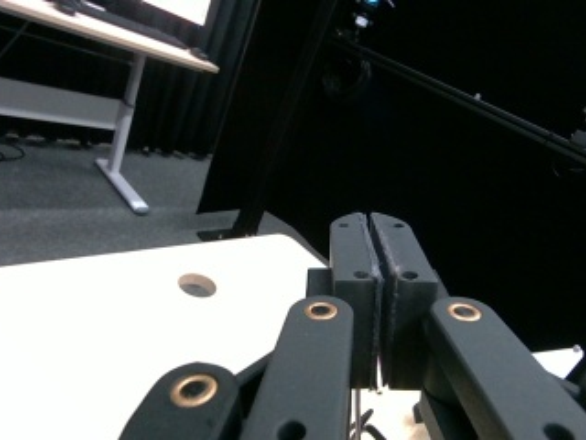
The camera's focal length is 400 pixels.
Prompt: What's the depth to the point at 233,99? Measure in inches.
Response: 60.1 in.

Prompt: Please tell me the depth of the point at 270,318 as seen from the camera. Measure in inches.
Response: 20.3 in.

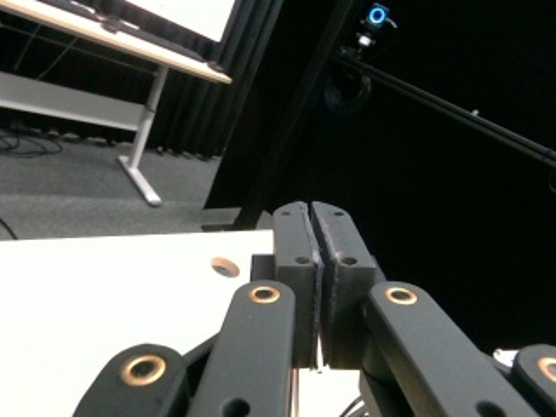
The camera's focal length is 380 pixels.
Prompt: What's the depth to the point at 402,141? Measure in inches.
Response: 58.5 in.

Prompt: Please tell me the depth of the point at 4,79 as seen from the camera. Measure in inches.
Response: 59.8 in.

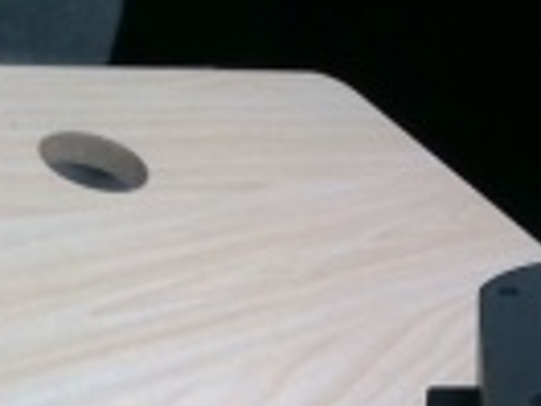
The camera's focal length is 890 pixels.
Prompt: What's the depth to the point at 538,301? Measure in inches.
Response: 3.8 in.

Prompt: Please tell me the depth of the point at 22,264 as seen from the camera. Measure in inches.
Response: 14.6 in.

